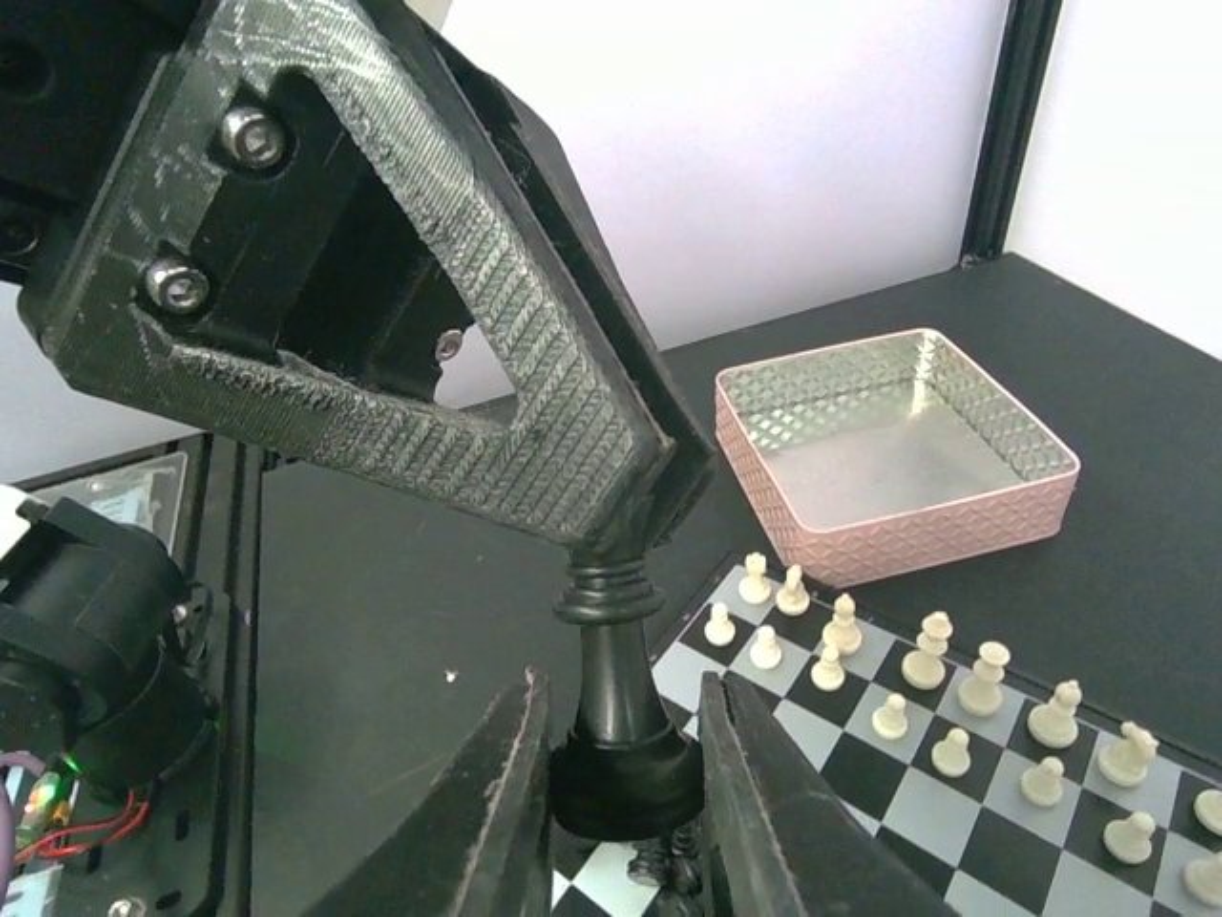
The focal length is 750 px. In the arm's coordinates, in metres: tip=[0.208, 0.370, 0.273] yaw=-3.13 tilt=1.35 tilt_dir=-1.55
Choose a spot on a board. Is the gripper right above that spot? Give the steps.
Board: pixel (999, 854)
Spot straight below the gripper: (624, 720)
Gap right in the picture ≈ 0.134 m
Gap up in the picture ≈ 0.083 m, ignoring height (the point only appears below the landing spot because of the viewpoint)
Picture right, in the arm's axes = (cos(yaw), sin(yaw)) = (cos(-3.13), sin(-3.13)) = (-1.000, -0.012)
Picture up, in the arm's axes = (-sin(yaw), cos(yaw)) = (0.012, -1.000)
Move = gap right * picture right + gap up * picture up = 0.134 * (-1.000, -0.012) + 0.083 * (0.012, -1.000) = (-0.133, -0.085) m
Target = tip + move = (0.208, 0.370) + (-0.133, -0.085) = (0.075, 0.285) m
Length of the move = sqrt((-0.133)^2 + (-0.085)^2) = 0.158 m
Lined up (within 0.02 m)? 0.158 >= 0.02, so no
